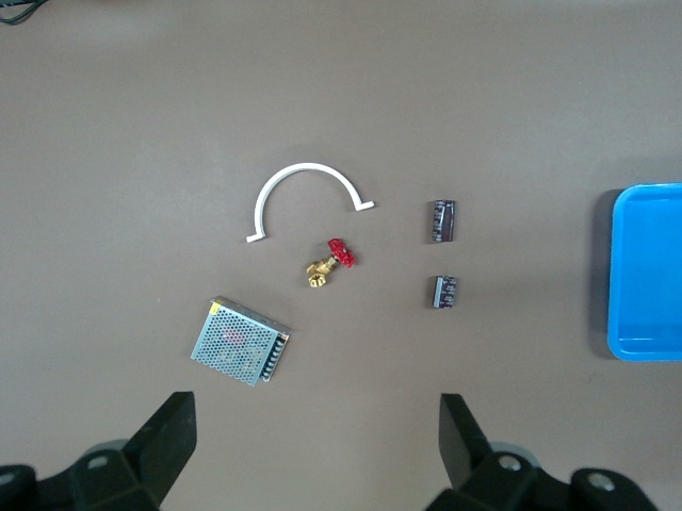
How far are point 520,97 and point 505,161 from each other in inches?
3.75

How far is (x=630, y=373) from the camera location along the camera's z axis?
652 millimetres

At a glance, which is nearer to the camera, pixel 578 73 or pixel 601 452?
pixel 578 73

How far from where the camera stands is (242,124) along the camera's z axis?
0.631 meters

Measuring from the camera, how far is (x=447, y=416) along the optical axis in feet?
0.464

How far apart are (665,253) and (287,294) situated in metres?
0.586

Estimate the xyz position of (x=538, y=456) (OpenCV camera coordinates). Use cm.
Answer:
(31.9, 32.3, 67.3)

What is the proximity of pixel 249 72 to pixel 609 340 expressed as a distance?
2.215 ft

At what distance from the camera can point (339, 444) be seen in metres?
0.686

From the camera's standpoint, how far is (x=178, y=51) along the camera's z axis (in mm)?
623

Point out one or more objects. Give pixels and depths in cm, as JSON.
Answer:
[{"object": "tray", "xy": [649, 272], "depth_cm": 62.9}]

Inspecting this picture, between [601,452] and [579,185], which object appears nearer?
[579,185]

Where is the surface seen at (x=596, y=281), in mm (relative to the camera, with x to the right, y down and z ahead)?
(391, 33, 637)

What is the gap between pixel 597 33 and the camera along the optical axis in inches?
23.43

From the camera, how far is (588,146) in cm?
61.4

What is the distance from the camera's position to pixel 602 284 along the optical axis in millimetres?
637

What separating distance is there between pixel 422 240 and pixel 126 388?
21.61 inches
